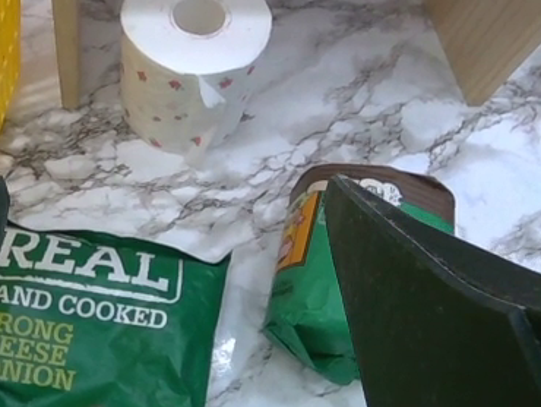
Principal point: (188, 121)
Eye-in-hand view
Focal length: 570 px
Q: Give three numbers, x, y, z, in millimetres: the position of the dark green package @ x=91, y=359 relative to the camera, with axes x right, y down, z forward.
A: (-60, 147, 354)
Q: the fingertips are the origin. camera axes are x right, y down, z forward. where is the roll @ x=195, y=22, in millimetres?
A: (12, -92, 281)
